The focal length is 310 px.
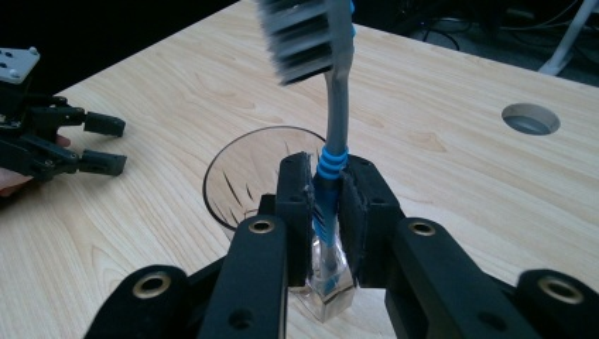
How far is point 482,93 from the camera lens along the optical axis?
1.119 ft

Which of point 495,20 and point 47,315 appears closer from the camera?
point 47,315

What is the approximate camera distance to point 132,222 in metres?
0.29

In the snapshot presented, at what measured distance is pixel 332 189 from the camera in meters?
0.10

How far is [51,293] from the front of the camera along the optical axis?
0.25 metres

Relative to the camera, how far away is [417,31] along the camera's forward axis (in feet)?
5.45

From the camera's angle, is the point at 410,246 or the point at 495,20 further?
the point at 495,20

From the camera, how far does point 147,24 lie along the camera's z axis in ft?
2.25

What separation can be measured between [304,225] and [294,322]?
161mm

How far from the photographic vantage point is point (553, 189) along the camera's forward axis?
0.25 m

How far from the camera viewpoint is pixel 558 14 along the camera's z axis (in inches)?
57.24

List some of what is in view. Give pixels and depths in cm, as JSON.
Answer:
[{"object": "toothbrush", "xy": [338, 108], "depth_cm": 8.5}]

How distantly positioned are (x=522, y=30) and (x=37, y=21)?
1.95 metres

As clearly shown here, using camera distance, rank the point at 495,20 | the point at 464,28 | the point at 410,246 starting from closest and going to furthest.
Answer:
1. the point at 410,246
2. the point at 495,20
3. the point at 464,28

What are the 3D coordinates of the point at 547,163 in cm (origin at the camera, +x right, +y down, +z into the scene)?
(22.1, -0.5, 27.1)

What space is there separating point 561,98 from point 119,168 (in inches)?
18.55

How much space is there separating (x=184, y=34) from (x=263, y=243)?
22.69 inches

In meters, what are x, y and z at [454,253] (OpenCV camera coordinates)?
(0.032, 0.018, 0.063)
